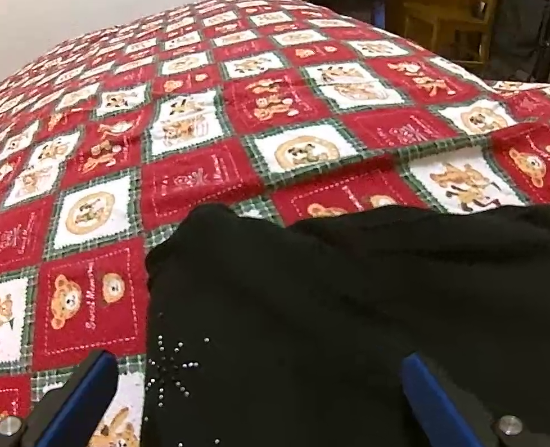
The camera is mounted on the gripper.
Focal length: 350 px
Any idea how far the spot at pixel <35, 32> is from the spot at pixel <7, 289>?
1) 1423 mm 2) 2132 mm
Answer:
2
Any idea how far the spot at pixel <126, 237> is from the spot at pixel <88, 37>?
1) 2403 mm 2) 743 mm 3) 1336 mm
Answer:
3
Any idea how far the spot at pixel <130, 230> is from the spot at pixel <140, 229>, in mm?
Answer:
9 mm
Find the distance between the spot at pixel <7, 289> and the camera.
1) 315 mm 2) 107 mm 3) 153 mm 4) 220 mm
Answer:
4
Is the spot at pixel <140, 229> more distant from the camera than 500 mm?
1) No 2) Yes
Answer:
1
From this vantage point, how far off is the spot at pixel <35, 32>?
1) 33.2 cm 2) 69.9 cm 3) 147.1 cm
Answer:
3
